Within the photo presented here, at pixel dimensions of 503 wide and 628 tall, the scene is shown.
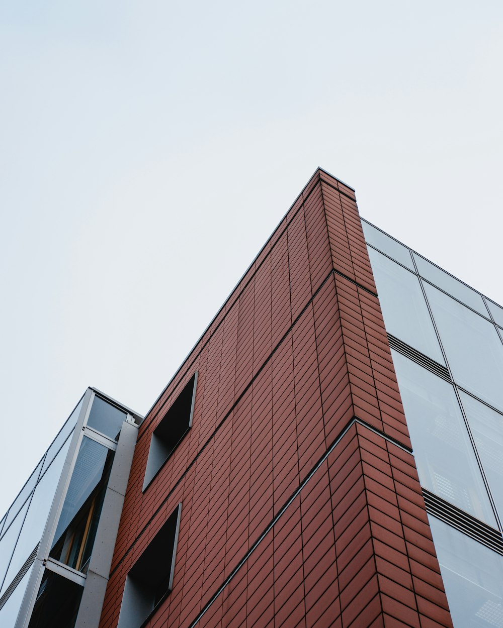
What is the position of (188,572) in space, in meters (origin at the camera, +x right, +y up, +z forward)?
(-0.86, -3.52, 10.26)

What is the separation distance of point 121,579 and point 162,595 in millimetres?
791

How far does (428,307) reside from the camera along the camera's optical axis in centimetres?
1241

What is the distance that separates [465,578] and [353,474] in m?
1.44

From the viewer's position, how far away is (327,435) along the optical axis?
815 centimetres

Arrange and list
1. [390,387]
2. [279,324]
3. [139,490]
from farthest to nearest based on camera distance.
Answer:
1. [139,490]
2. [279,324]
3. [390,387]

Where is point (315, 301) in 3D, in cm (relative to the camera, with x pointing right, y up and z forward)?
(88, 18, 1045)

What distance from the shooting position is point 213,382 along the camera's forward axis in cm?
1345

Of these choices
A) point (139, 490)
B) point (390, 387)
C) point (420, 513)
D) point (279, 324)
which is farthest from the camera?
point (139, 490)

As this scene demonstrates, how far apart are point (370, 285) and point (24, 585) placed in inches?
287

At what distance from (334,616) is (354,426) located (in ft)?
6.33

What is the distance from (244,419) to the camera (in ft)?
35.8

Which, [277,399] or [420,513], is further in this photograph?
[277,399]

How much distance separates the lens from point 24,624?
36.8ft

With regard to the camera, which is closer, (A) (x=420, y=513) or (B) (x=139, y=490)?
(A) (x=420, y=513)

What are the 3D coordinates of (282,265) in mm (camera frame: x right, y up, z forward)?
(532, 821, 12781)

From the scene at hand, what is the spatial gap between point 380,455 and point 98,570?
291 inches

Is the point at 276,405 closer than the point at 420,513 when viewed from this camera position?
No

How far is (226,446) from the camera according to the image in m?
11.2

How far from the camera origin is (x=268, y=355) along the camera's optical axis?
11.2 meters

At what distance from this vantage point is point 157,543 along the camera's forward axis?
12.0m

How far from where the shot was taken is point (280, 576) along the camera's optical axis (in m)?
7.60

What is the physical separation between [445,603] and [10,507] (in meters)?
13.6
